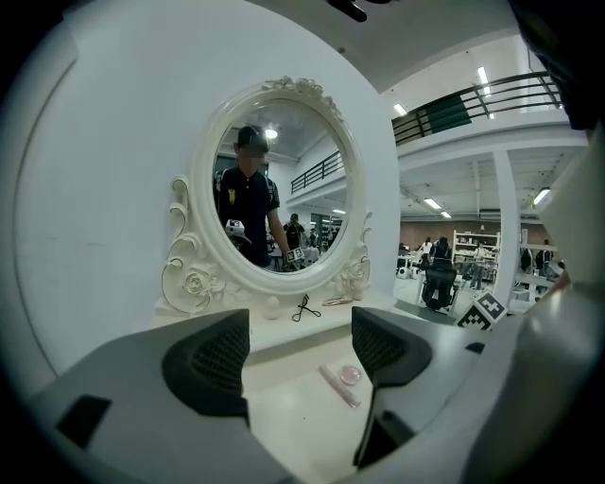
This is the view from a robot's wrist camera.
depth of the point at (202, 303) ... 28 cm
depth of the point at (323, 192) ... 52 cm
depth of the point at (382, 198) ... 64 cm
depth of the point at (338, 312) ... 38 cm
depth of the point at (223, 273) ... 31 cm
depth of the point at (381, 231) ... 64 cm
